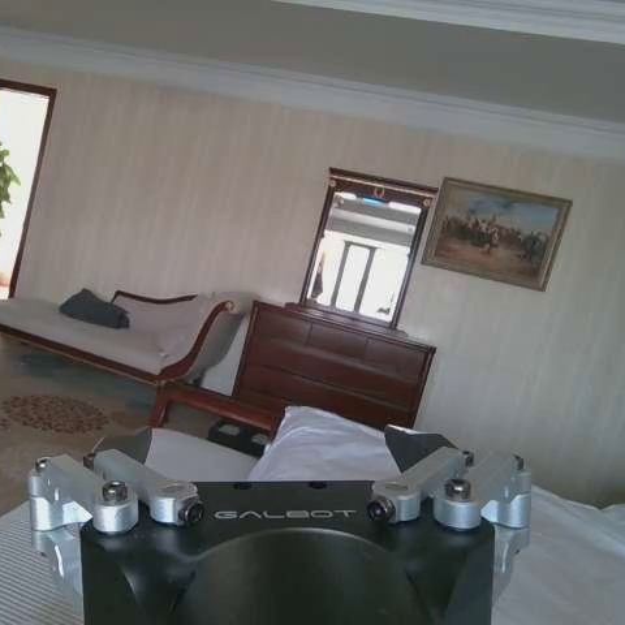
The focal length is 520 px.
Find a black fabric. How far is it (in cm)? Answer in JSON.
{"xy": [81, 306], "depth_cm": 370.4}
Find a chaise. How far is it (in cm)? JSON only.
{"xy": [177, 337], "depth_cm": 326.4}
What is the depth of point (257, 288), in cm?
377.1
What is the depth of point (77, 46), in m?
3.980
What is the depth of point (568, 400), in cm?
330.4
